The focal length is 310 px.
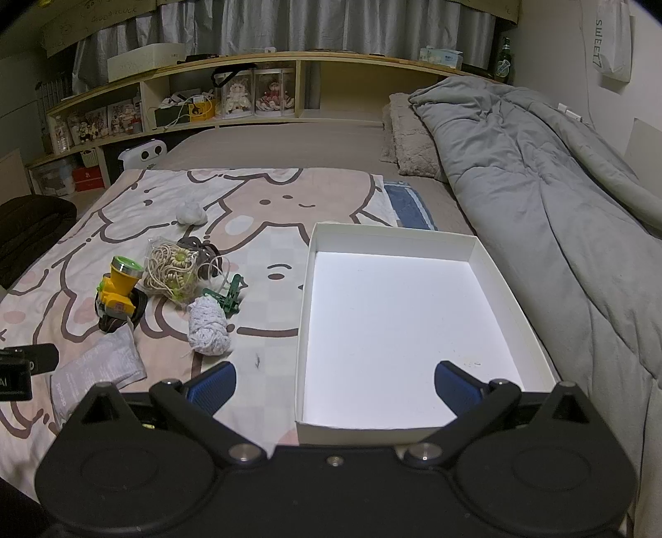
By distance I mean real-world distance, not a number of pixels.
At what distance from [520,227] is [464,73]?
92.3cm

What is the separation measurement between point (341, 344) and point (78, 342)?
357mm

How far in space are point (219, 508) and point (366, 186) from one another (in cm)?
68.0

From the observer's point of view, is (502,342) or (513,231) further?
(513,231)

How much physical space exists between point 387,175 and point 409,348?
1.967 feet

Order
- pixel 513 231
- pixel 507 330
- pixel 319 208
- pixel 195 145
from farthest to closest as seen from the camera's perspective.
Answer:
pixel 195 145 > pixel 319 208 > pixel 513 231 > pixel 507 330

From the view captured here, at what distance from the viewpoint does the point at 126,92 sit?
1.026 m

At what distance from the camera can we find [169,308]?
0.375m

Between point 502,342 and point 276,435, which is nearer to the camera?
point 276,435

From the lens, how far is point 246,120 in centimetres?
109.6

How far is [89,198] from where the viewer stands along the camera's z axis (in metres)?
1.128

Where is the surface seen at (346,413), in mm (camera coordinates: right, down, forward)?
(8, 125, 290)

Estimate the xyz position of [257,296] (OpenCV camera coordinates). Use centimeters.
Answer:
(-11.2, 1.1, 41.5)

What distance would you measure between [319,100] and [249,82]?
0.353 m

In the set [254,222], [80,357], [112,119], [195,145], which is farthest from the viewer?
[112,119]

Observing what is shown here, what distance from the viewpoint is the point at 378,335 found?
1.218 ft

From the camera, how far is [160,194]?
614mm

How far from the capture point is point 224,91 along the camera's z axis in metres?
1.048

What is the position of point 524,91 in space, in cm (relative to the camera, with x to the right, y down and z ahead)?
(63.2, -67.1, 74.4)

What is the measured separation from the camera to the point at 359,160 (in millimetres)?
877

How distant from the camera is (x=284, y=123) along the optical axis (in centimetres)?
109.7

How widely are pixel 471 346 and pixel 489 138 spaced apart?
0.606 meters

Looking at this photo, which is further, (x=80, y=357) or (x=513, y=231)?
(x=513, y=231)
